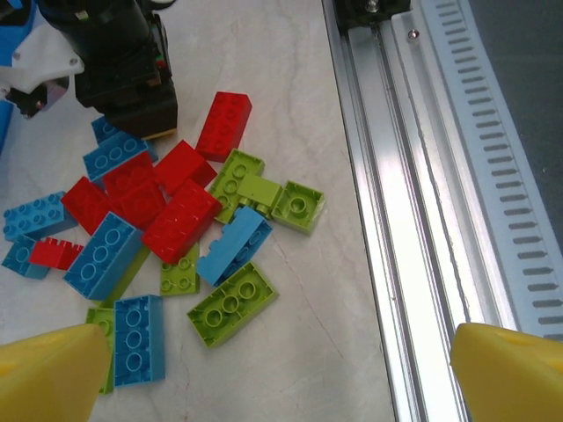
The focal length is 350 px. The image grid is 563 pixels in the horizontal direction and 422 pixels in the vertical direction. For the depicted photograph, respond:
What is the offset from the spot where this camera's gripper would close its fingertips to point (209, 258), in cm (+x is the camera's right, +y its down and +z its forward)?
(-5.1, -0.1, 16.6)

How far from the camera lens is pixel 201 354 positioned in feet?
0.88

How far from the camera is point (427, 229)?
0.26 metres

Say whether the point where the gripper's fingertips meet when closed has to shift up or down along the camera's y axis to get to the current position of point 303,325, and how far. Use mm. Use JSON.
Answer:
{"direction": "down", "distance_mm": 50}

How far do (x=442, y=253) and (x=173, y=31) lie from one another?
1.191 ft

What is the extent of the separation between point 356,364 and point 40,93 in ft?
1.03

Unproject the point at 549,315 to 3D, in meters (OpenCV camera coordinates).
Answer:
(0.183, 0.069, 0.229)

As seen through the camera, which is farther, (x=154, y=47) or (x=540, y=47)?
(x=540, y=47)

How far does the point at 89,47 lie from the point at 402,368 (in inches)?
12.20

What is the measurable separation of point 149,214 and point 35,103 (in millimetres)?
124

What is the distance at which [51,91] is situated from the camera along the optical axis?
0.879 ft

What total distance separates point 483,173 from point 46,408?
0.973 feet

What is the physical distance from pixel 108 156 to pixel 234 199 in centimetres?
13.4

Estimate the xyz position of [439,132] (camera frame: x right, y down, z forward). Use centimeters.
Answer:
(13.6, -6.7, 28.6)

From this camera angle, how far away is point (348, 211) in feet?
0.92

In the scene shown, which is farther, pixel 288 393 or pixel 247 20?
pixel 247 20

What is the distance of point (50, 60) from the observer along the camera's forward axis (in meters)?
0.25

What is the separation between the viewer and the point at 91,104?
0.25 metres

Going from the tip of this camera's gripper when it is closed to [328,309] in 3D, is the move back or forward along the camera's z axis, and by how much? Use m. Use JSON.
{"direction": "forward", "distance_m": 0.167}

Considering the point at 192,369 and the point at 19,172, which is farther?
the point at 19,172

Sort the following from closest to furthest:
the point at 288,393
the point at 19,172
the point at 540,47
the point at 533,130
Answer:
1. the point at 288,393
2. the point at 533,130
3. the point at 540,47
4. the point at 19,172

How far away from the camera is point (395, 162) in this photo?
0.29m

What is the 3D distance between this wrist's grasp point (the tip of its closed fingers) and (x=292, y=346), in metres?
0.18

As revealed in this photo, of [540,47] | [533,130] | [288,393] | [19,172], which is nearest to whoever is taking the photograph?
[288,393]

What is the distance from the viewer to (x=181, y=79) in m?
0.36

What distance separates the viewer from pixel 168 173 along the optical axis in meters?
0.29

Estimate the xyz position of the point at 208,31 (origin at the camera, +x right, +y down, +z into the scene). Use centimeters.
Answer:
(-7.6, -20.0, 37.9)
